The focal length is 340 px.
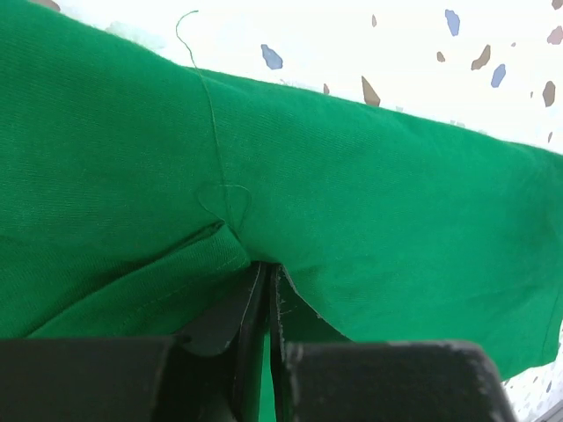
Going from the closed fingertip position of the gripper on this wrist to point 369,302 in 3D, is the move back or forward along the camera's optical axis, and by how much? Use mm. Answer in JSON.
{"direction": "forward", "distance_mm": 39}

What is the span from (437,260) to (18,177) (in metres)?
0.213

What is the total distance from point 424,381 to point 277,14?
132mm

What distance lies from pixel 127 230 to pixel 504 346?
0.346m

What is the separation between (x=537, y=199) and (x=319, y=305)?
0.216 m

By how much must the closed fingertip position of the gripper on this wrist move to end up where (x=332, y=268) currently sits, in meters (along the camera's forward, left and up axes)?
(0.014, -0.030, -0.001)

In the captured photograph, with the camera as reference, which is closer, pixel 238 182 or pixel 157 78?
pixel 157 78

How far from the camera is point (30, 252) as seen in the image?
10.1 centimetres

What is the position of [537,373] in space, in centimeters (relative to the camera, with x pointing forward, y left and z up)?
(41.6, -30.8, -19.6)

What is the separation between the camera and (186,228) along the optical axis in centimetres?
12.1

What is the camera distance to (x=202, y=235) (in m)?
0.124

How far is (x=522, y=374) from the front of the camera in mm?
389

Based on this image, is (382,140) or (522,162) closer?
(382,140)

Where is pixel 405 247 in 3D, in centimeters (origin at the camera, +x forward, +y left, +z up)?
(19.0, -6.6, -1.9)

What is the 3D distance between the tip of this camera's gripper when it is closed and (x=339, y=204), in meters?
0.042

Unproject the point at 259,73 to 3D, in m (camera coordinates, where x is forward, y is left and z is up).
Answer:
(0.129, 0.011, 0.053)

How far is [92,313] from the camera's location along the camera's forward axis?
110 mm

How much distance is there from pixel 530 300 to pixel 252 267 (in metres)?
0.308

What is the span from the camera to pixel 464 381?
0.032m

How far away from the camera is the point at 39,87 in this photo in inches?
3.44

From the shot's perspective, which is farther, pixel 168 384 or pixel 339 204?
pixel 339 204

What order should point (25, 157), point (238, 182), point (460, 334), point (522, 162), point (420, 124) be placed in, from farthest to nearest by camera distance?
point (460, 334)
point (522, 162)
point (420, 124)
point (238, 182)
point (25, 157)

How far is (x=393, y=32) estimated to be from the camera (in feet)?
0.515

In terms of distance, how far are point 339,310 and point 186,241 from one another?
3.59 inches

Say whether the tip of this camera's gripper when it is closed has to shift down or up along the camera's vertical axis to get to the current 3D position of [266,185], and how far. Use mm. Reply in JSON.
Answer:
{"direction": "up", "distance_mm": 35}

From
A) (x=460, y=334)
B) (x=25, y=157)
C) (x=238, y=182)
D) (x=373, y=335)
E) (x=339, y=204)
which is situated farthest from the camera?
(x=460, y=334)

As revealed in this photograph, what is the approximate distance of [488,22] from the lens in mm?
189
